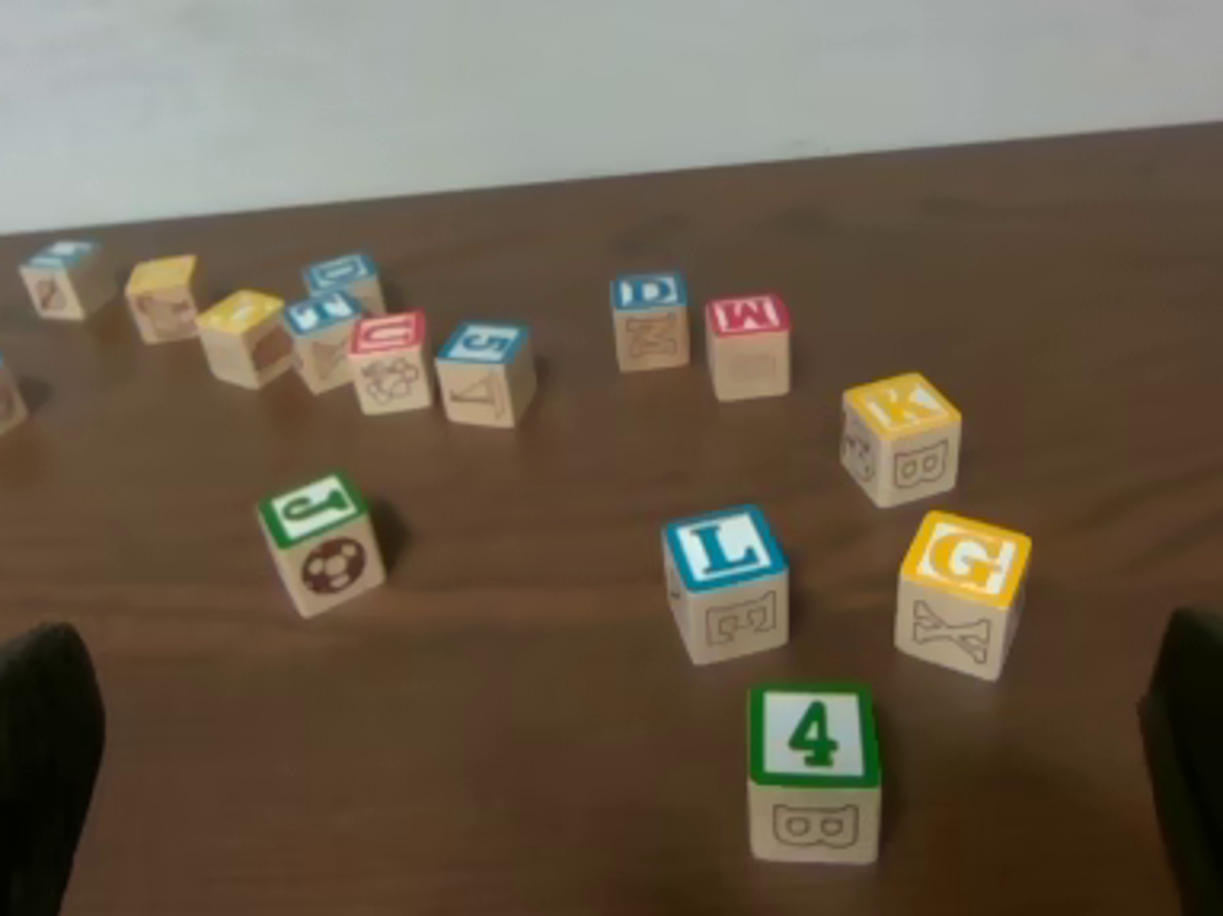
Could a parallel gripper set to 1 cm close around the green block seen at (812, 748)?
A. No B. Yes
A.
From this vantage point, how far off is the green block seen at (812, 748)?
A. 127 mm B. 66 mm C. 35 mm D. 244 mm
D.
